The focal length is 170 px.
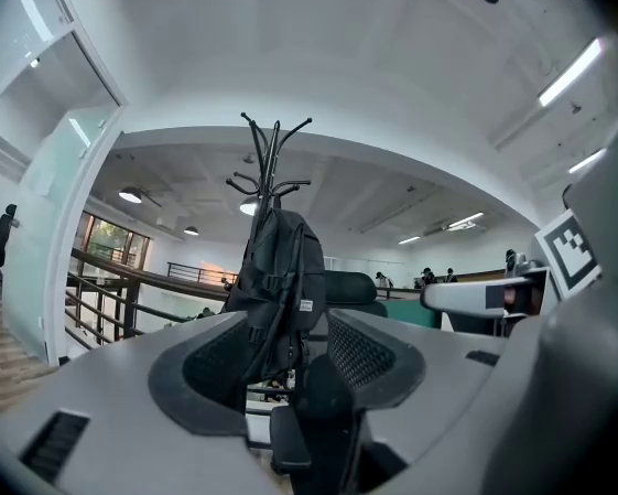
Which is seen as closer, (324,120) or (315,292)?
(315,292)

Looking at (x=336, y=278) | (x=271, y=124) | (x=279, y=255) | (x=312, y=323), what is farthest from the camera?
(x=271, y=124)

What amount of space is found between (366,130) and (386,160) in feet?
1.014

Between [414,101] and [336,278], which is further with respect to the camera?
[414,101]

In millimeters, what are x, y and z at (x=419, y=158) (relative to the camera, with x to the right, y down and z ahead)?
(1015, -778, 1253)

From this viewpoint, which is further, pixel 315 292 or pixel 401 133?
pixel 401 133

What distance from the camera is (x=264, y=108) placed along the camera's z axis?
1.059 meters

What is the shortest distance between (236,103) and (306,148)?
754 mm

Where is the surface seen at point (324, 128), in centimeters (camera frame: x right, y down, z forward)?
(13.8, -91.5, 110.5)

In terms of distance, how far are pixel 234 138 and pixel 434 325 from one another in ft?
6.631

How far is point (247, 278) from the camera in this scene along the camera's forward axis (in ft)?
1.074

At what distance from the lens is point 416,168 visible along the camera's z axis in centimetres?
133.6

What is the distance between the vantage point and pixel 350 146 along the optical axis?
117.0cm

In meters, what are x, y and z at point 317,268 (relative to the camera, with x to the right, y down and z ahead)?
(0.026, 0.061, 0.486)

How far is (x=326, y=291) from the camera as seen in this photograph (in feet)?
2.604

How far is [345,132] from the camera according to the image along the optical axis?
1.134 meters

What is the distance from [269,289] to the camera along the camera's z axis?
1.068ft

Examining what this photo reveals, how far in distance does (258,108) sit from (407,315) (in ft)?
6.072

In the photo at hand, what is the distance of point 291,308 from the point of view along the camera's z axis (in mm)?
347

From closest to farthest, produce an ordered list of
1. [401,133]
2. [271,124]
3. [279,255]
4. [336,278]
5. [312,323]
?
[279,255] → [312,323] → [336,278] → [271,124] → [401,133]

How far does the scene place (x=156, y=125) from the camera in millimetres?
846

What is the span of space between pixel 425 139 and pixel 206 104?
7.170ft

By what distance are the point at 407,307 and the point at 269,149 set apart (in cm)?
113.2
